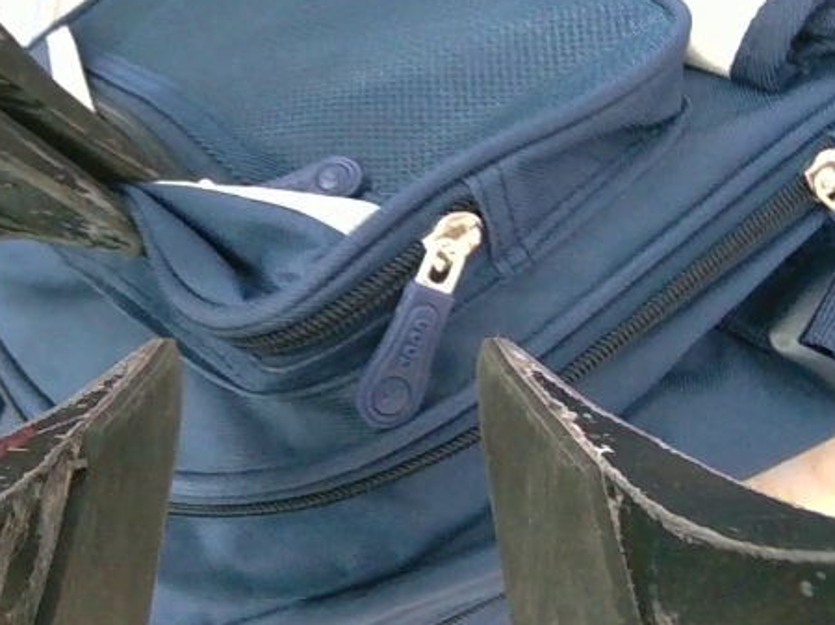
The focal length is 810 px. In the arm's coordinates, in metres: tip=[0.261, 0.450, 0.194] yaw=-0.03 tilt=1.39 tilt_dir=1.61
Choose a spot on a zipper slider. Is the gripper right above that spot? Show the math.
Zipper slider: pixel (392, 390)
Where the gripper would land: (355, 382)
Offset right in the image: about 0.008 m
Offset up in the image: about -0.002 m
Image right, in the arm's axes = (cos(yaw), sin(yaw)) = (cos(-0.03), sin(-0.03)) = (1.000, -0.030)
Image up, in the arm's axes = (-sin(yaw), cos(yaw)) = (0.030, 1.000)
Move = offset right * image right + offset up * image up = 0.008 * (1.000, -0.030) + (-0.002) * (0.030, 1.000) = (0.008, -0.002) m
Goal = tip + move = (0.261, 0.450) + (0.008, -0.002) = (0.269, 0.448) m
Length of the move = sqrt(0.008^2 + (-0.002)^2) = 0.008 m
Lined up (within 0.02 m)? 0.008 < 0.02, so yes
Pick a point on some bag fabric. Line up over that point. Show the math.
Bag fabric: pixel (490, 49)
Where the gripper would land: (355, 382)
Offset right in the image: about 0.033 m
Offset up in the image: about 0.085 m
Image right, in the arm's axes = (cos(yaw), sin(yaw)) = (cos(-0.03), sin(-0.03)) = (1.000, -0.030)
Image up, in the arm's axes = (-sin(yaw), cos(yaw)) = (0.030, 1.000)
Move = offset right * image right + offset up * image up = 0.033 * (1.000, -0.030) + 0.085 * (0.030, 1.000) = (0.036, 0.084) m
Goal = tip + move = (0.261, 0.450) + (0.036, 0.084) = (0.297, 0.534) m
Length of the move = sqrt(0.036^2 + 0.084^2) = 0.091 m
Lined up already (within 0.02 m)? 0.091 >= 0.02, so no
